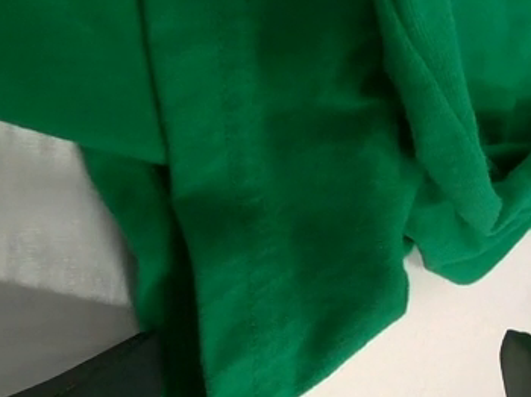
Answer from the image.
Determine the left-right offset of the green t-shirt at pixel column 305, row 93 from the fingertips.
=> 0.6 cm to the left
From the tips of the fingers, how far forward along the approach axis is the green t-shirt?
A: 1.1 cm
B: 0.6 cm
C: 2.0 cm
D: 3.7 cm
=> D
